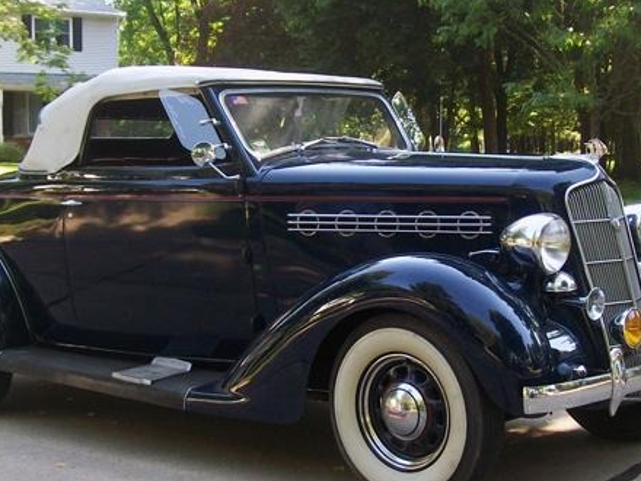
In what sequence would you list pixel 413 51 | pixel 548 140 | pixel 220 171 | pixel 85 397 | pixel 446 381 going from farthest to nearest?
pixel 548 140, pixel 413 51, pixel 85 397, pixel 220 171, pixel 446 381

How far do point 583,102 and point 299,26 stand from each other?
9.82 meters

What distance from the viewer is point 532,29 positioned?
15.6m

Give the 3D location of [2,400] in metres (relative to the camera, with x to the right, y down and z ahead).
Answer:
(-1.92, 0.96, 6.53)

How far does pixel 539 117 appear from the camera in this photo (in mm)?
28047

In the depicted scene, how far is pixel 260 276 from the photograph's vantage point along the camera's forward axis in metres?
5.31

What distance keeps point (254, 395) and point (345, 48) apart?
741 inches

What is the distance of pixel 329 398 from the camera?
16.1 ft

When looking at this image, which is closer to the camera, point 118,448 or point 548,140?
point 118,448

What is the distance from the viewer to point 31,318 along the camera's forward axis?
6275 millimetres

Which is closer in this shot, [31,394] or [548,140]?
[31,394]

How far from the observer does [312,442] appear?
5.81 meters

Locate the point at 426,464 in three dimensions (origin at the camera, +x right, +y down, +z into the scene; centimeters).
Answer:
(45, 95, 459)

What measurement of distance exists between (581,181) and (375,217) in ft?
3.08

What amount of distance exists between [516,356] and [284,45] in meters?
23.8

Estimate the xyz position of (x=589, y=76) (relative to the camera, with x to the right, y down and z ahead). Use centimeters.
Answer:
(375, -228, 1520)

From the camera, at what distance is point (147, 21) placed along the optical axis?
4436 centimetres

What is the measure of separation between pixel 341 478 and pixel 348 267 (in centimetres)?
100

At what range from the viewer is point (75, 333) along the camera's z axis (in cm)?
615

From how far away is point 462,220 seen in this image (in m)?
4.78

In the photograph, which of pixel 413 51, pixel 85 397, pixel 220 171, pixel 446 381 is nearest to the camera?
pixel 446 381

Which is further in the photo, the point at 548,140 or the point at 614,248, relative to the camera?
the point at 548,140

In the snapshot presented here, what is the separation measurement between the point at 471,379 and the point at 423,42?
1954cm
